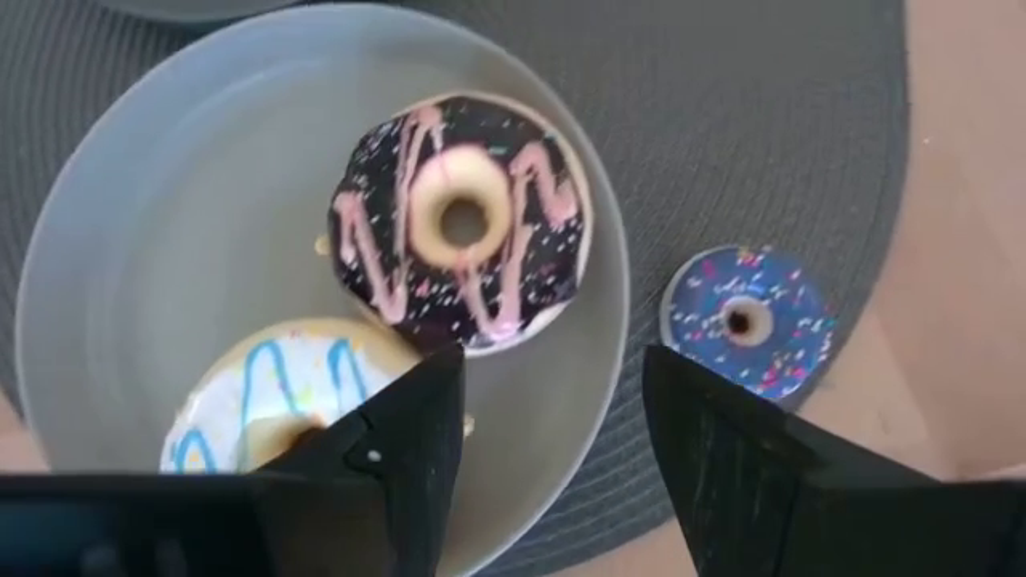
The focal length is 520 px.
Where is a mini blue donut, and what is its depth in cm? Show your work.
Position in the image: (746, 321)
Edge pixels: (675, 274), (828, 356)
Size in the image = √((828 - 675)² + (356 - 274)²) = 174 px
Physical size ≈ 5.1 cm
Depth = focal length · physical size / size in the image = 520 · 5.1 / 174 = 15.2 cm
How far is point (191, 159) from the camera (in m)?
0.193
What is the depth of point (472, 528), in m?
0.157
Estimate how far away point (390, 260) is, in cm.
15.0
